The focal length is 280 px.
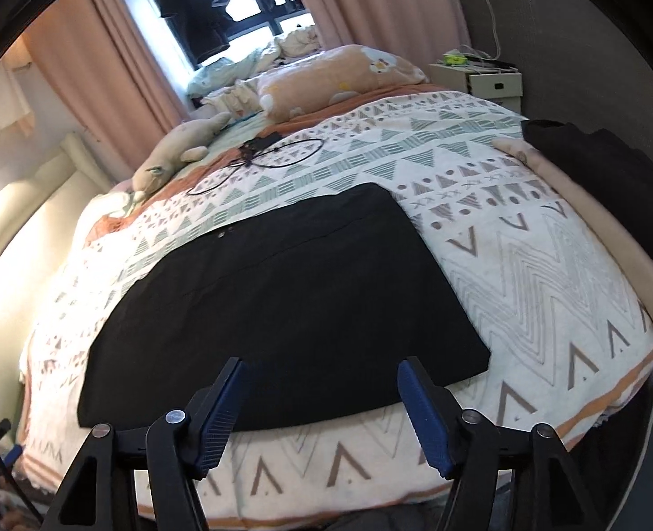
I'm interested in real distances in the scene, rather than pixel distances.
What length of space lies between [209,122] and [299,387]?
1405 millimetres

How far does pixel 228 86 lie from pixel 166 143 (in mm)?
738

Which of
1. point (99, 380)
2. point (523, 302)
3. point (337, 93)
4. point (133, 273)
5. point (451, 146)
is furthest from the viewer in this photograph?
point (337, 93)

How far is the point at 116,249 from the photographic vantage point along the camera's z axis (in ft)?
2.435

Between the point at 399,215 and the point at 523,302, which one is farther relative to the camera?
the point at 399,215

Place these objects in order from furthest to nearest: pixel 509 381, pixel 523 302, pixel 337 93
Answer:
pixel 337 93
pixel 523 302
pixel 509 381

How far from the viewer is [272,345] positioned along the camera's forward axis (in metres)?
0.283

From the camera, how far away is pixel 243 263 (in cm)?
39.8

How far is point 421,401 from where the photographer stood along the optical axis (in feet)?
0.267

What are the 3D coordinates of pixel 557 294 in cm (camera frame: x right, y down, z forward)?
(23.9, 2.3, 20.9)

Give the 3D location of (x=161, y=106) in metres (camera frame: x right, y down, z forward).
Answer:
(-0.925, -0.936, 1.172)

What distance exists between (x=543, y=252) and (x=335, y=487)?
323 millimetres

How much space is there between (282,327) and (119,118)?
176.2 centimetres

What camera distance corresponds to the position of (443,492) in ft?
0.470

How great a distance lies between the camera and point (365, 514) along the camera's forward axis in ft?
0.485

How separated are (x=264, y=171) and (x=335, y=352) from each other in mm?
556

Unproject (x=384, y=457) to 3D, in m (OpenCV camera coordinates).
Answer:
(0.048, 0.152, 0.178)

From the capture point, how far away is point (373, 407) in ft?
0.676

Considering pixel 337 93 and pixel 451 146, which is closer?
pixel 451 146

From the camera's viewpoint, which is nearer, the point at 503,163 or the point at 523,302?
the point at 523,302

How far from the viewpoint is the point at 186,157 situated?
3.588ft

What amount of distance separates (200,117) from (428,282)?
1645mm

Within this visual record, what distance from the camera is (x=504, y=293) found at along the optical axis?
0.241m
